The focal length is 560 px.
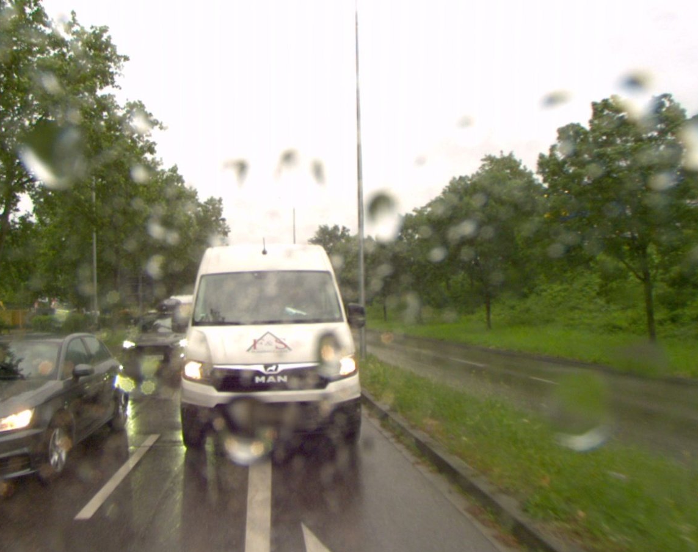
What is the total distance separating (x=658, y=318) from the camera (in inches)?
1054

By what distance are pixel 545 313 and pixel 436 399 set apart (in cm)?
2985

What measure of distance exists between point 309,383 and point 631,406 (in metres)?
7.35

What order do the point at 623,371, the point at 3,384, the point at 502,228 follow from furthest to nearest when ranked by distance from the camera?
the point at 502,228, the point at 623,371, the point at 3,384

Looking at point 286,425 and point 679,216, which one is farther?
point 679,216

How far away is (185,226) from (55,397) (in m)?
28.0

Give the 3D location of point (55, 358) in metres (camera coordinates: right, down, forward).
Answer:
(-3.19, 0.88, 5.52)

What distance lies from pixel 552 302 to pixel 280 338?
37198 millimetres

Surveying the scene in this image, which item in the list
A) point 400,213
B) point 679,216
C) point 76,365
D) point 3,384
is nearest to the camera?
point 3,384

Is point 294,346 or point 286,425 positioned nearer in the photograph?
point 286,425

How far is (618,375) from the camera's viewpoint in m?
16.2

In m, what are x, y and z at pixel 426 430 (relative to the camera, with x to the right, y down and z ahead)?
(0.87, 1.88, 6.83)

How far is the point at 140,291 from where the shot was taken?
1590 inches

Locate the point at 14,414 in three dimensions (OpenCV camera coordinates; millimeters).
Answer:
(-3011, 1231, 4477)

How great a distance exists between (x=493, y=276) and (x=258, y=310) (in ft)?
88.0

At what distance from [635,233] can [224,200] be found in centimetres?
4457

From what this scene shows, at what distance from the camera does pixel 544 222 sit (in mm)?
20329

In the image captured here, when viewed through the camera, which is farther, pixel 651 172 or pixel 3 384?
pixel 651 172

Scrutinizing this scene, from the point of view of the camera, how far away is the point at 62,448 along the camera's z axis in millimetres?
5062

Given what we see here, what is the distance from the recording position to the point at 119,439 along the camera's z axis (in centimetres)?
706

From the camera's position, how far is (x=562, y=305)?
3830cm

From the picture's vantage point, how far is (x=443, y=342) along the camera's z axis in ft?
102

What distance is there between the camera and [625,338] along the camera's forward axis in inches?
919
